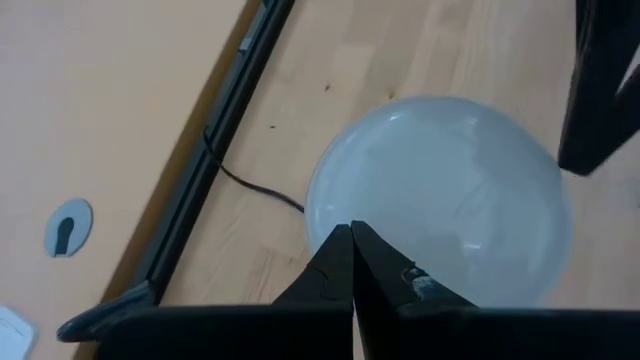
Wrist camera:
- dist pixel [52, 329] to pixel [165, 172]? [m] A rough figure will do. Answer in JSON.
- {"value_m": 0.21}
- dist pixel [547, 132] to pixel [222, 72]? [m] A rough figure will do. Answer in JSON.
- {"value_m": 0.36}
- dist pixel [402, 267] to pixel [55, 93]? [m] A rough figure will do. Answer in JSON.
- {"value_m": 0.63}
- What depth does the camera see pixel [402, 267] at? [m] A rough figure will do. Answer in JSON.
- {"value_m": 0.07}
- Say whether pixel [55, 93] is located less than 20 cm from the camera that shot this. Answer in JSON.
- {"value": false}
